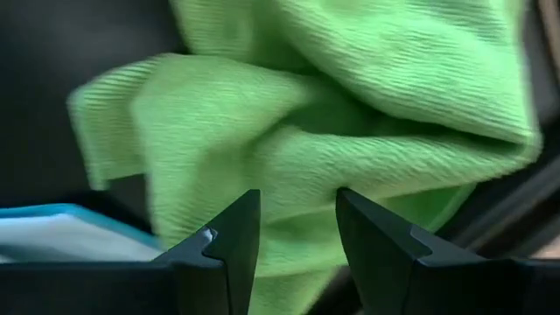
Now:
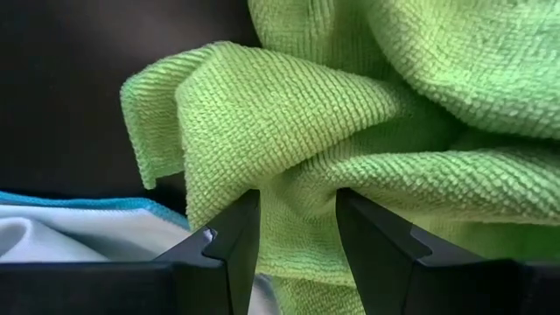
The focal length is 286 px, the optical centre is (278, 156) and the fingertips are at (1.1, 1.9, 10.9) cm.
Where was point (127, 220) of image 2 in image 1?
[49, 226]
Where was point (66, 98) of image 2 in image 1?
out of view
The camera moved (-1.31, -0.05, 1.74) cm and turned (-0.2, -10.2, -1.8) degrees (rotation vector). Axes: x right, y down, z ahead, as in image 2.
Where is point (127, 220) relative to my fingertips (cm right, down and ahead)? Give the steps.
Match in image 1: (49, 226)
Lens distortion: small
With the camera's turn undone = (49, 226) rotated by (0.2, 10.2, 1.8) degrees = (121, 211)
Shift in y = 211 − 220 = -9 px, too small to triangulate
Estimated depth ≈ 13.2 cm
Right of the camera = (x − centre x) × depth ÷ focal length = (127 − 278) × 13.2 ÷ 286 = -7.0 cm
Down from the camera = (y − centre y) × depth ÷ focal length = (220 − 156) × 13.2 ÷ 286 = 3.0 cm
Offset = (right, down, depth) − fingertips = (-7.0, 3.0, 13.2) − (1.1, 1.9, 10.9) = (-8.1, 1.1, 2.3) cm
Between the fingers? no
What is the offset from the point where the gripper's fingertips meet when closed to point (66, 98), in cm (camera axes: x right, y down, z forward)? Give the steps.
Match in image 1: out of view, so can't triangulate
Estimated depth ≈ 12.1 cm
Right of the camera = (x − centre x) × depth ÷ focal length = (66 − 278) × 12.1 ÷ 286 = -9.0 cm
Down from the camera = (y − centre y) × depth ÷ focal length = (98 − 156) × 12.1 ÷ 286 = -2.5 cm
Offset = (right, down, depth) − fingertips = (-9.0, -2.5, 12.1) − (1.1, 1.9, 10.9) = (-10.1, -4.4, 1.2) cm
Between the fingers? no
